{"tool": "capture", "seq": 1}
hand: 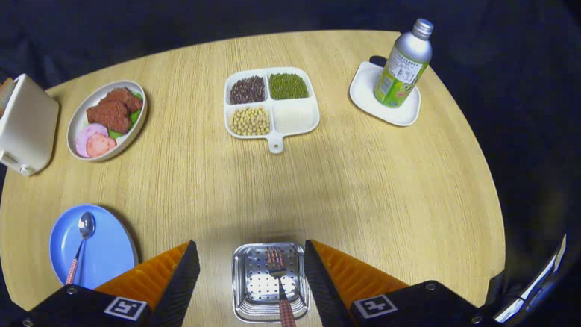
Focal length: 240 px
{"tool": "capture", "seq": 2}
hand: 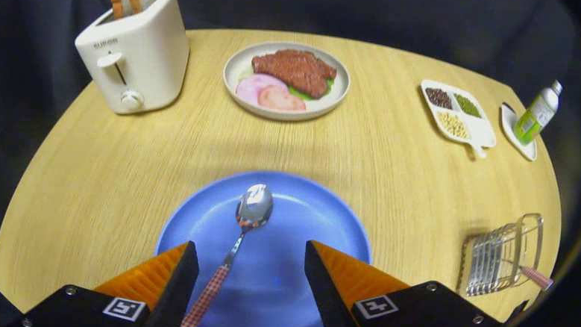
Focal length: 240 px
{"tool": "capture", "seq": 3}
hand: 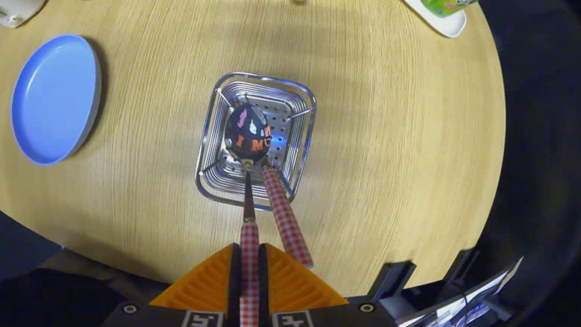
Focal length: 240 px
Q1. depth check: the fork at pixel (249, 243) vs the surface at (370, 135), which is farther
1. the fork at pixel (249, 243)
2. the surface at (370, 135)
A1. 2. the surface at (370, 135)

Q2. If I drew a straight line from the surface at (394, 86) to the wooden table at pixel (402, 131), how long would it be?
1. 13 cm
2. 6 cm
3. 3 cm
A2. 2. 6 cm

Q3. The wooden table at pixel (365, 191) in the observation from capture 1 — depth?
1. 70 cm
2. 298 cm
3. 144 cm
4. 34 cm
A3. 4. 34 cm

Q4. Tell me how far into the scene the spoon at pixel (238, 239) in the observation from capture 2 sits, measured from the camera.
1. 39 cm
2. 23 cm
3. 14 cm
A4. 2. 23 cm

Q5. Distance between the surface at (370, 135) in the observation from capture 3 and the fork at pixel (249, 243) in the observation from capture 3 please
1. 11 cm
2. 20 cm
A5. 2. 20 cm

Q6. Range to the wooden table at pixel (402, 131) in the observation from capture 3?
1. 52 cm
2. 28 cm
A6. 2. 28 cm

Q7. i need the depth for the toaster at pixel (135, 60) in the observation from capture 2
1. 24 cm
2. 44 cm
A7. 1. 24 cm

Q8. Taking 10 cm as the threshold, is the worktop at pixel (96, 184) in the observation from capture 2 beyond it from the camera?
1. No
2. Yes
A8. 2. Yes

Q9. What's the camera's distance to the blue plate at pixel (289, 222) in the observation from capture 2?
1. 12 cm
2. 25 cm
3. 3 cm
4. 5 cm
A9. 2. 25 cm

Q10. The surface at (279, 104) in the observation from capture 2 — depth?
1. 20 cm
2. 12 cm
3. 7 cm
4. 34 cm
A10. 4. 34 cm

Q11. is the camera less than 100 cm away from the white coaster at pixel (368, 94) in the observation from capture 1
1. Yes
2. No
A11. 1. Yes

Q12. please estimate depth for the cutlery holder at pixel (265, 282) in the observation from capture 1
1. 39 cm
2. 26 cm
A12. 2. 26 cm

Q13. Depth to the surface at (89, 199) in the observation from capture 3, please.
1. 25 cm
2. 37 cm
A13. 1. 25 cm

